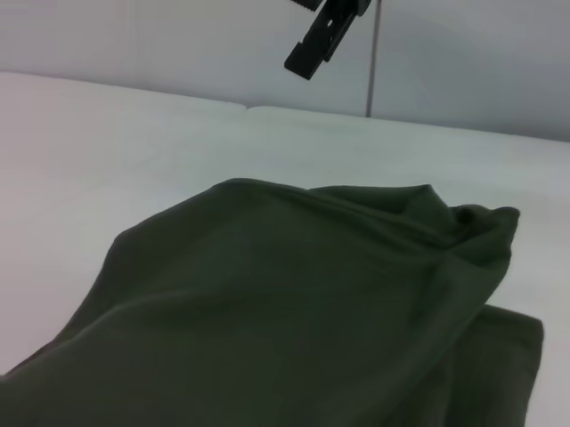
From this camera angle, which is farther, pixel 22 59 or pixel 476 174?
pixel 22 59

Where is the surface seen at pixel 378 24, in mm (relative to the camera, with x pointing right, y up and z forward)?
(126, 245, 697)

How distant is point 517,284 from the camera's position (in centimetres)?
36.9

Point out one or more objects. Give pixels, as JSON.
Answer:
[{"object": "shirt", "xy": [295, 312]}]

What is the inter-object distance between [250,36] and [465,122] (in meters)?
0.32

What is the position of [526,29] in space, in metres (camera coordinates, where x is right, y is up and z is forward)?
(0.290, 0.219, 0.641)

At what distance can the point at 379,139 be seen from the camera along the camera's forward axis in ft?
2.16

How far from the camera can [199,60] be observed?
2.658 ft

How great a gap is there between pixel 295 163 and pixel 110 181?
0.19 meters

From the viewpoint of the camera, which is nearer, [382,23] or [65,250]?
[65,250]

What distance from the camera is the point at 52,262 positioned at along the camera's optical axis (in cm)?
38.7

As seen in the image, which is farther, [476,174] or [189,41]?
[189,41]

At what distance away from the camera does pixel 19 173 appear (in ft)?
1.76

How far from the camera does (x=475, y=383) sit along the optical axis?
27.0cm

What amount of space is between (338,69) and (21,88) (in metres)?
0.49

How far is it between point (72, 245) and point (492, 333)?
296mm

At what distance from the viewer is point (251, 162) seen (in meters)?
0.58

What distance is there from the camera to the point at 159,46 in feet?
2.71
